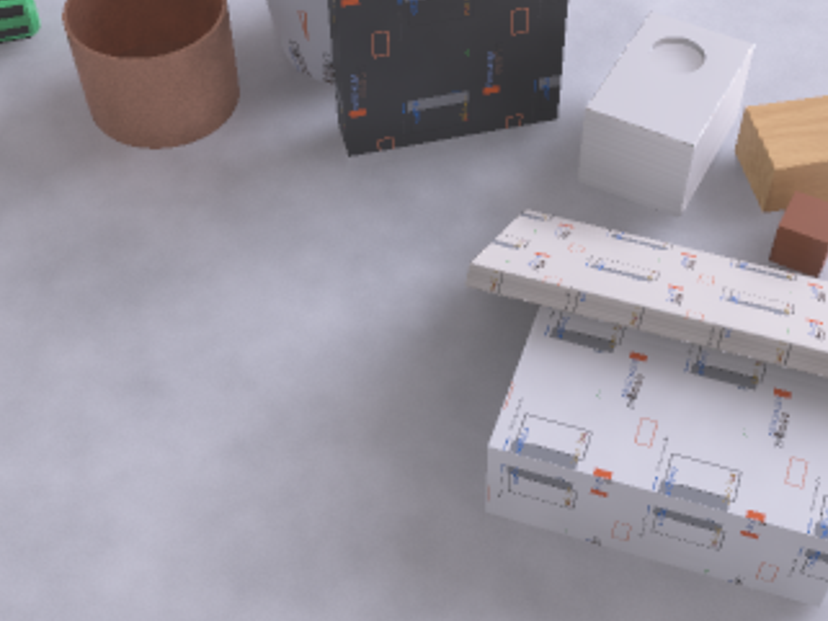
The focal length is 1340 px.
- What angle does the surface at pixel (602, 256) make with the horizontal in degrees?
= 34
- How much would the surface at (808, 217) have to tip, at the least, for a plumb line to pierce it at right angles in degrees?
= 0
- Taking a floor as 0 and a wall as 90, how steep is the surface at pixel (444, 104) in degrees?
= 90
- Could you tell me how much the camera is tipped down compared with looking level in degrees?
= 51
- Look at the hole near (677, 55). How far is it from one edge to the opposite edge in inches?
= 1
